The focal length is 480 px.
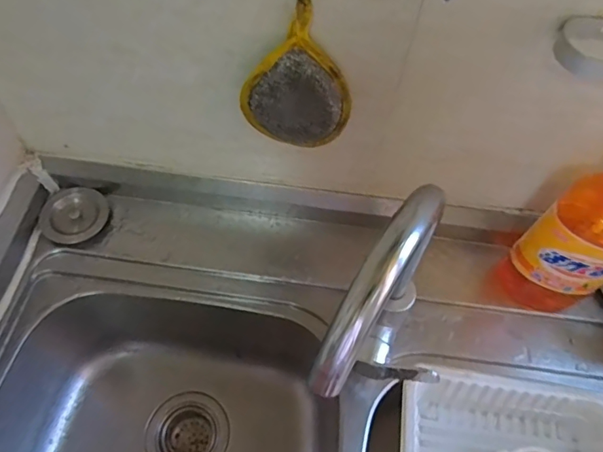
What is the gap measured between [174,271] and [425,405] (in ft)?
1.163

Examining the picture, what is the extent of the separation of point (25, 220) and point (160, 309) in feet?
0.750

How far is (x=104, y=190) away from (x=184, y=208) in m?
0.112

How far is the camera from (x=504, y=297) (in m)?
0.617

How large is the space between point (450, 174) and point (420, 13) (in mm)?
225

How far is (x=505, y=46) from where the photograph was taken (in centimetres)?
41.6

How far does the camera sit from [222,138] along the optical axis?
0.564 meters

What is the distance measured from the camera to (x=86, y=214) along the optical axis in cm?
63.3

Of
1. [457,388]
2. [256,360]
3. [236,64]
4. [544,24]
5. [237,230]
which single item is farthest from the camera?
[256,360]

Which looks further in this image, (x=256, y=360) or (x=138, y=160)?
(x=256, y=360)

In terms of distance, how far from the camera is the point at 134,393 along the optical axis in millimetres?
707

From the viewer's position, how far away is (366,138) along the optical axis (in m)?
0.543

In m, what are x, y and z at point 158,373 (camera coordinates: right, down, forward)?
(-0.212, 0.218, 0.720)

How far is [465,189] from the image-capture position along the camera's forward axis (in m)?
0.593

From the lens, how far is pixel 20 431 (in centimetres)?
59.7

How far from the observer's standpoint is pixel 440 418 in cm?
59.7

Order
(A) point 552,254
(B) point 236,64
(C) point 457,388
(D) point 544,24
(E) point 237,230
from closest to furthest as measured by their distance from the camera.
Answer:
(D) point 544,24 < (B) point 236,64 < (A) point 552,254 < (C) point 457,388 < (E) point 237,230

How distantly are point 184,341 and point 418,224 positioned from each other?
53.6cm

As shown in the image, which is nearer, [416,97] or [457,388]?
[416,97]

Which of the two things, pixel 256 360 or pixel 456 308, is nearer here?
pixel 456 308

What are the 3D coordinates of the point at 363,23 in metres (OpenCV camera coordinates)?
(0.054, -0.177, 0.418)

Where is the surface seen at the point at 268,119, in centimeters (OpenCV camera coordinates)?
(-3.3, -10.7, 47.9)

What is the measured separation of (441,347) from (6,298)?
20.35 inches
